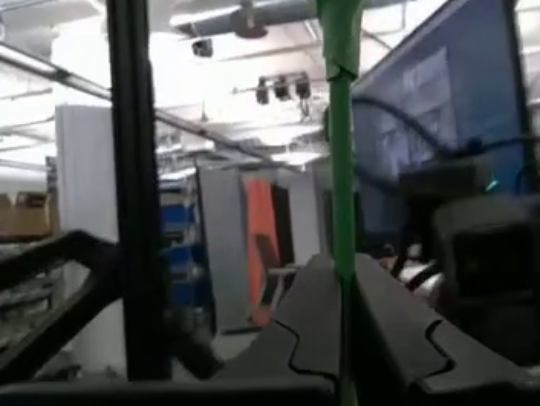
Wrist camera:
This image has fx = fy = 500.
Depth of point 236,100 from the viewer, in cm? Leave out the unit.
515.9

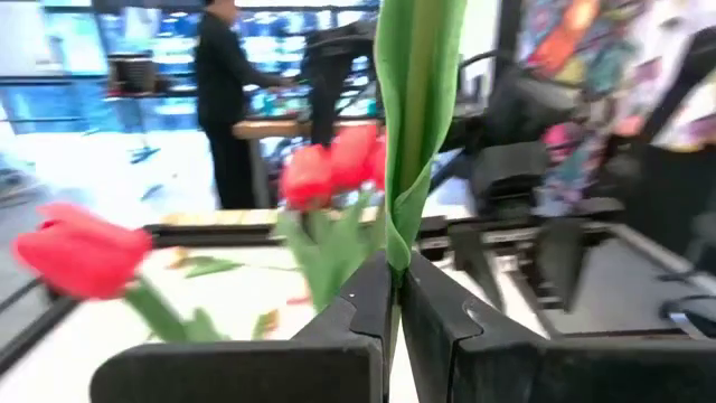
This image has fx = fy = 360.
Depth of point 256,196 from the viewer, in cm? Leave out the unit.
208.2

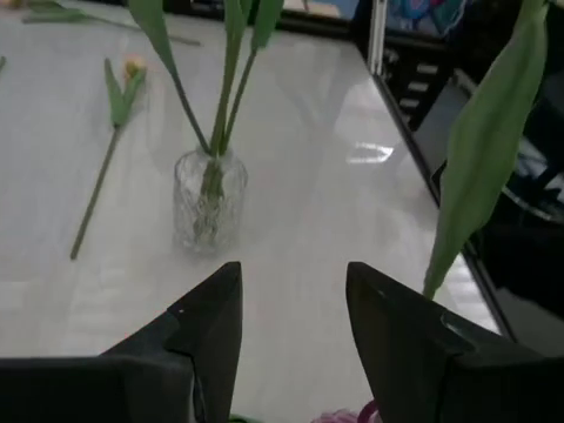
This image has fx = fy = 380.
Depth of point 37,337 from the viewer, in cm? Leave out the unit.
27.7

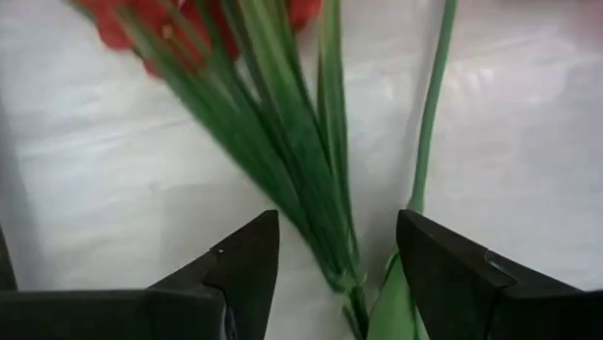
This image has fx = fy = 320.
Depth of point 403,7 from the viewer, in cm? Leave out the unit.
12.3

